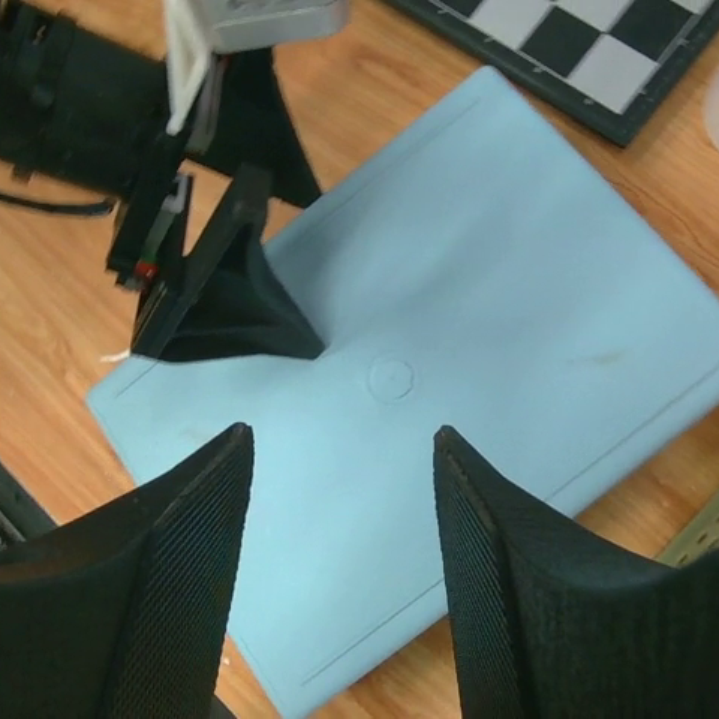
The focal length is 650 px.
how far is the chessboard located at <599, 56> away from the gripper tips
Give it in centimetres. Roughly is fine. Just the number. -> 32
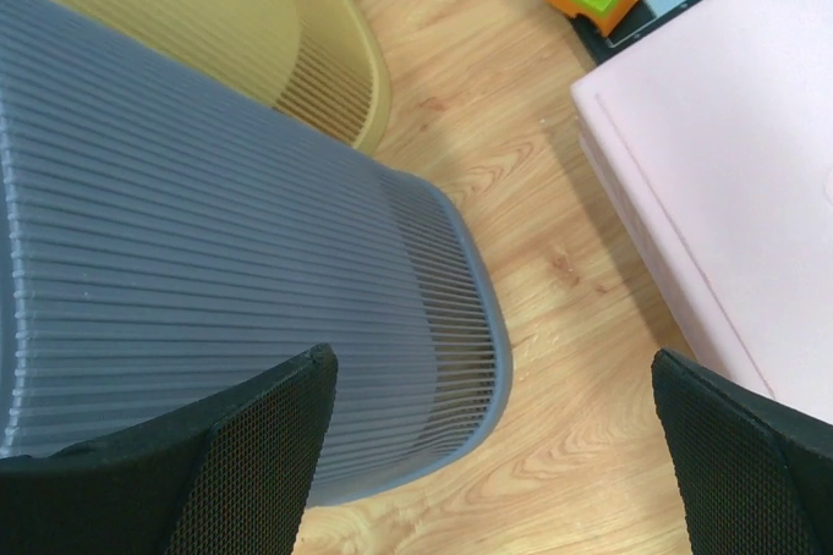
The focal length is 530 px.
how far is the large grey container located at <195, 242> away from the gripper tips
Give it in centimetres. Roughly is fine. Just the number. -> 11
